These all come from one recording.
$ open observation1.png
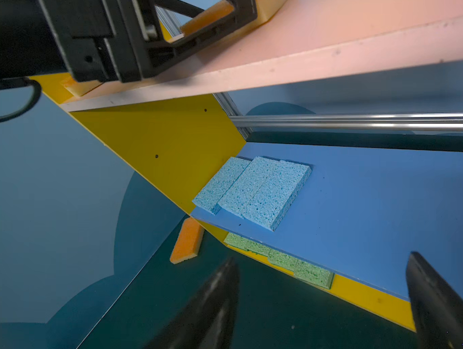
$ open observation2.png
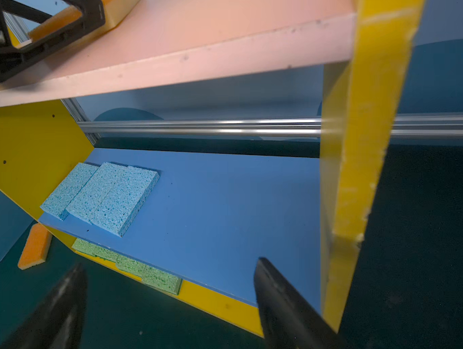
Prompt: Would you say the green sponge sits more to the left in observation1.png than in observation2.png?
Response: no

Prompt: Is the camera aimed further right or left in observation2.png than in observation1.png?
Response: right

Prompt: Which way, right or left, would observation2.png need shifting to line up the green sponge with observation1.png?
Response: right

